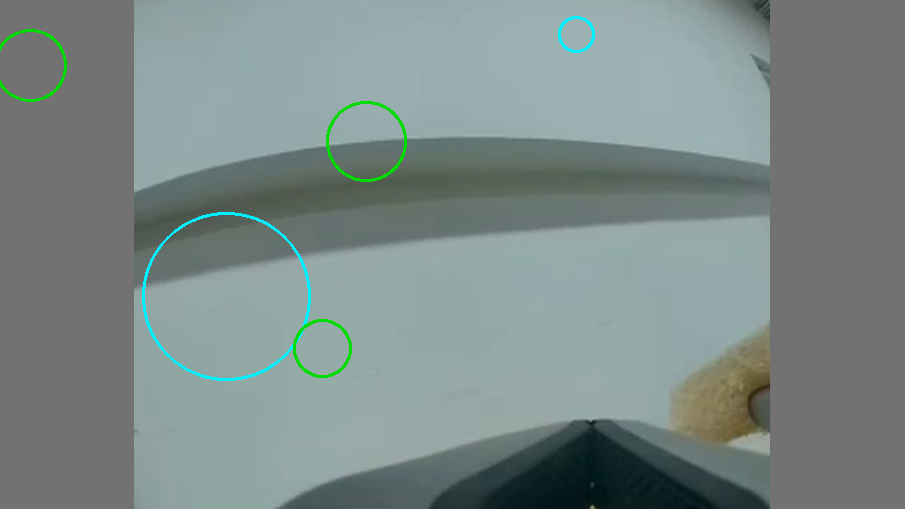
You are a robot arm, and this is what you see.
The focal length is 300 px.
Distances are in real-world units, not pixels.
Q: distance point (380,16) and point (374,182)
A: 41.2 cm.
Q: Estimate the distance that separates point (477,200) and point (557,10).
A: 63.0 cm.
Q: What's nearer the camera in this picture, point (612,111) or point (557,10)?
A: Point (612,111).
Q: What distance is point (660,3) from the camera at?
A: 79.6 cm.
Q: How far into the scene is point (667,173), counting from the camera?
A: 72.6 cm.
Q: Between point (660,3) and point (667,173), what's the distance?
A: 80.0 cm.
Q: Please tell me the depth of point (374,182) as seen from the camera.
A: 70.9 cm.
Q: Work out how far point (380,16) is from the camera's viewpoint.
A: 66.9 cm.
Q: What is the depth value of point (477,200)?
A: 70.7 cm.
